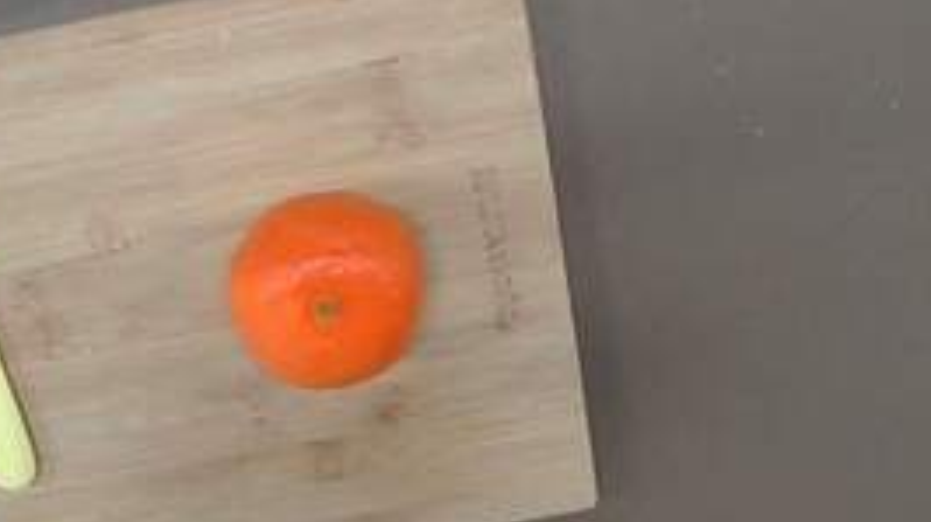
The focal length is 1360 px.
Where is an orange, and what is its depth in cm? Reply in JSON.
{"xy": [323, 285], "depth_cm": 48.9}
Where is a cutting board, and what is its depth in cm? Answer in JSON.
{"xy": [120, 145], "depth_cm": 53.0}
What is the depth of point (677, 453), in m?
0.587
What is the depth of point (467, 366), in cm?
56.0
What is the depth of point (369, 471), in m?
0.572
